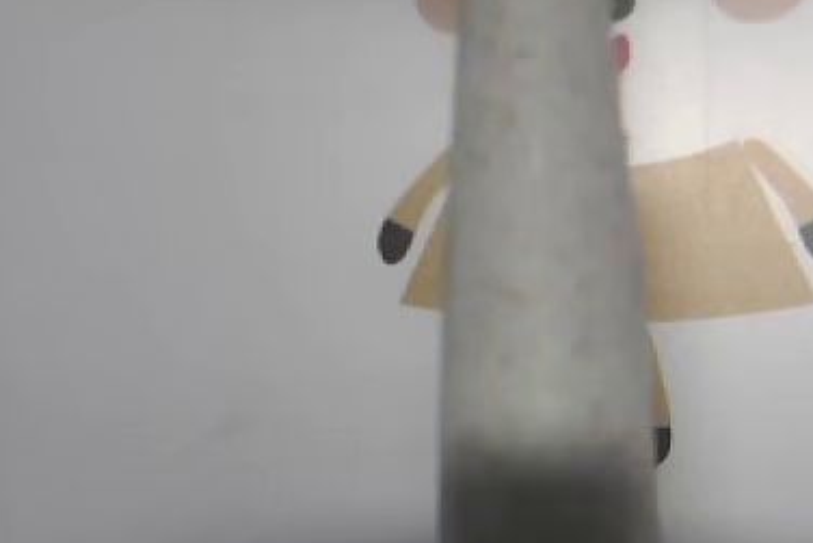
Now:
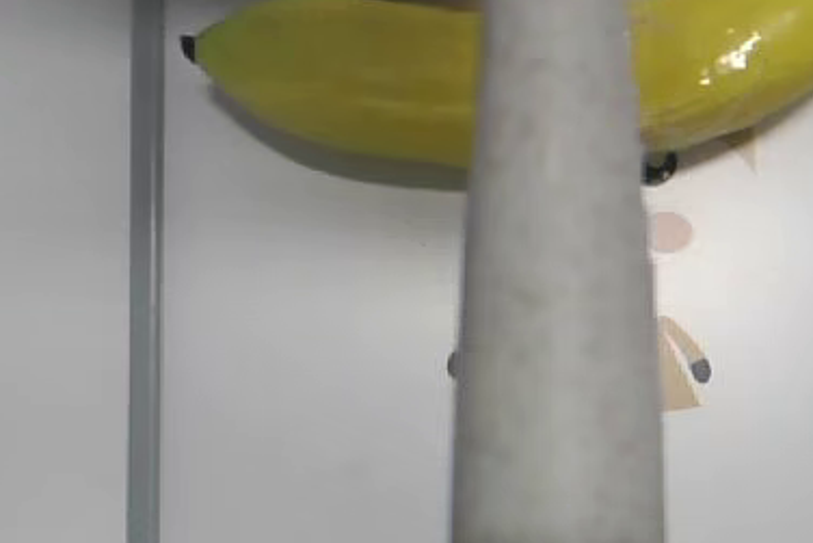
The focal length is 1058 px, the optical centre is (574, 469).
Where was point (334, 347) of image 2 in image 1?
[191, 215]
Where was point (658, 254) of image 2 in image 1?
[735, 25]
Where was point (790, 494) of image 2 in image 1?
out of view
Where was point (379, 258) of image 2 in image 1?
[256, 59]
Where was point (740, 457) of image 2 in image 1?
out of view
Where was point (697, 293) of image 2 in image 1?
[809, 93]
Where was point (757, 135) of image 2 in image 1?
out of view
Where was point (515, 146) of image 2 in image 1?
moved
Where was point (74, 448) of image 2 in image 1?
out of view
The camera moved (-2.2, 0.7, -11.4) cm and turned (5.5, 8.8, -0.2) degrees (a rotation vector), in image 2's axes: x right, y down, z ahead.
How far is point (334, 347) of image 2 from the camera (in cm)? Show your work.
Match in image 1: (191, 215)
Lens distortion: small
Corrected for the turn = (191, 215) rotated by (-5.5, -8.8, 0.2) degrees = (5, 305)
Disparity in x = 5 - 334 = -329 px
Pixels from centre = 5 - 574 = -569 px
Depth = (focal length · move right - pixels from centre · move ahead) / disparity = (1058 · (-2.2) - (-569) · (-11.4)) / (-329) = (-2327.6 - 6486.6) / (-329) = -8814.2 / (-329) = 26.8 cm
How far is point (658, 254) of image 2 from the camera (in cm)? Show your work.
Match in image 1: (735, 25)
Lens distortion: small
Corrected for the turn = (735, 25) rotated by (-5.5, -8.8, 0.2) degrees = (570, 145)
Disparity in y = 145 - 254 = -109 px
Pixels from centre = 145 - 469 = -324 px
Depth = (focal length · move down - pixels from centre · move ahead) / disparity = (1058 · 0.7 - (-324) · (-11.4)) / (-109) = (740.6 - 3693.6) / (-109) = -2953 / (-109) = 27.1 cm
